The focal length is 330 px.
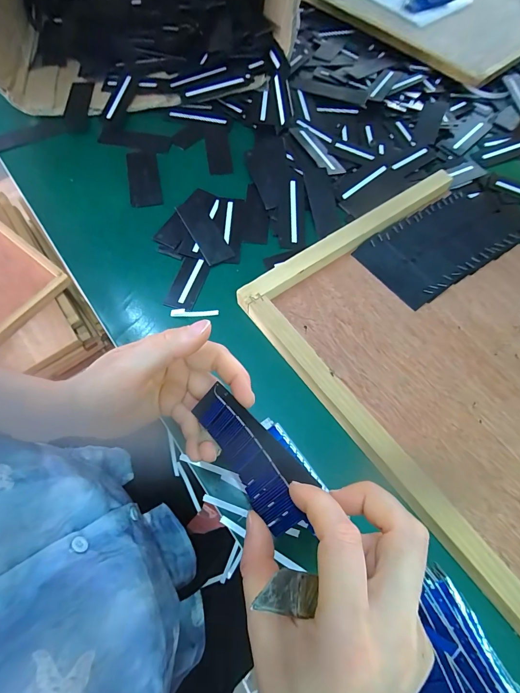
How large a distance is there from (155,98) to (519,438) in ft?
1.95

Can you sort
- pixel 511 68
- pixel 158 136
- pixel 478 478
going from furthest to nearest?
1. pixel 511 68
2. pixel 158 136
3. pixel 478 478

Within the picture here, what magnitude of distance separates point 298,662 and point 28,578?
0.19 metres

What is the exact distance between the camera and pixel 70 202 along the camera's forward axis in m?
0.41

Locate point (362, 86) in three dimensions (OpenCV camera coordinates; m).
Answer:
(0.153, -0.384, 0.522)

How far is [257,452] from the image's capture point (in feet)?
0.62

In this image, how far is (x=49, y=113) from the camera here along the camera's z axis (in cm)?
46.7

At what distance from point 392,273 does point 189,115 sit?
362 millimetres

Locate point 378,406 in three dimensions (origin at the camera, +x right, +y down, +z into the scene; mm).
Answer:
(107, 55, 292)

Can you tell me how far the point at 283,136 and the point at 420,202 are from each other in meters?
0.20

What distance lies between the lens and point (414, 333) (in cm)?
32.9

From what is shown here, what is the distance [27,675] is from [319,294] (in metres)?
0.34

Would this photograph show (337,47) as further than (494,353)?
Yes

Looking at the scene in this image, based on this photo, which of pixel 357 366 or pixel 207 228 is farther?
pixel 207 228

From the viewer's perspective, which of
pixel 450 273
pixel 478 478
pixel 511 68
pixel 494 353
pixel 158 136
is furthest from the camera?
pixel 511 68

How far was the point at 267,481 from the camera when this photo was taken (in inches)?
7.26

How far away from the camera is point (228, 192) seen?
414 mm

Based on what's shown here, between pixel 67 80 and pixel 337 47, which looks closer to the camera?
pixel 67 80

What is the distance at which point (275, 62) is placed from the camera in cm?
49.6

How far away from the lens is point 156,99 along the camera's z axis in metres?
0.48

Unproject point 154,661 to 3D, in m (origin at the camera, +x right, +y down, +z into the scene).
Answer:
(-0.068, 0.205, 0.198)

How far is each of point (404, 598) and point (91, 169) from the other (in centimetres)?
51.9

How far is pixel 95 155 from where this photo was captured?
17.45 inches
